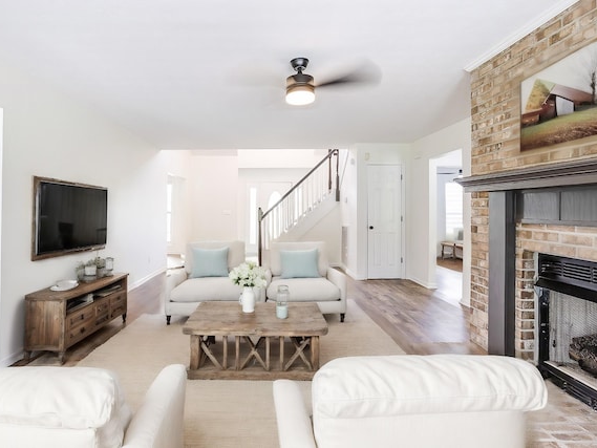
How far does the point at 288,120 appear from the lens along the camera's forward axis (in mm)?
4699

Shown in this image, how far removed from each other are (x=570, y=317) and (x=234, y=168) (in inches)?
327

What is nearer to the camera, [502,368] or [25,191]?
[502,368]

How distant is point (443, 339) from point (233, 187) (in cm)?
721

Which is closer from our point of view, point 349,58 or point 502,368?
point 502,368

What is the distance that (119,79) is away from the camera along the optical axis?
334cm

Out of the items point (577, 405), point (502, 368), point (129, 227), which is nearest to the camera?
point (502, 368)

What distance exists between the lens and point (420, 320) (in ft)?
13.3

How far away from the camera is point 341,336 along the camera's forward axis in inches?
140

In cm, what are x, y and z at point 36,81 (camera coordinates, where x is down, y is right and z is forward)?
(-133, -244, 330)

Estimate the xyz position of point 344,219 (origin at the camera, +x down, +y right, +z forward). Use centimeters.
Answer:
(-9, 101, 756)

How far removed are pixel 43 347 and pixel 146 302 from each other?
6.19 feet

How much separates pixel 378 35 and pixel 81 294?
336cm

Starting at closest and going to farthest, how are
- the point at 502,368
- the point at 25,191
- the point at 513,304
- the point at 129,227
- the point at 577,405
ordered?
the point at 502,368
the point at 577,405
the point at 513,304
the point at 25,191
the point at 129,227

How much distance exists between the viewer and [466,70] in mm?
3124

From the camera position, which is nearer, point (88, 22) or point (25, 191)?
point (88, 22)

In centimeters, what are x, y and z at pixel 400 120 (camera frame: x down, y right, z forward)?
(-143, 141, 478)

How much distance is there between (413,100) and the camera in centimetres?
396

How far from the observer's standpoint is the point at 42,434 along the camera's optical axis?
887 millimetres

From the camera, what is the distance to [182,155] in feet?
28.6

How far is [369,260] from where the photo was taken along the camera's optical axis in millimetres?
6471

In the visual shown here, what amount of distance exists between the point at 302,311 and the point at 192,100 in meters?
2.63

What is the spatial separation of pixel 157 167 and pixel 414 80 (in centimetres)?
520
